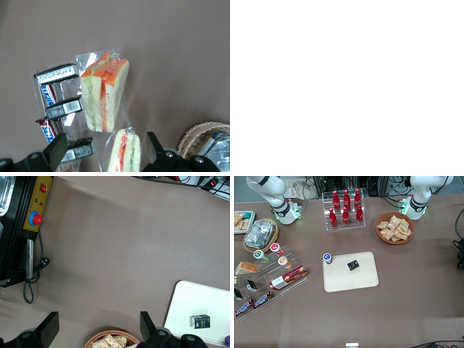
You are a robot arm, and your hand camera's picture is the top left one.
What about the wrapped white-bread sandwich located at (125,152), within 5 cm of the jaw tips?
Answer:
no
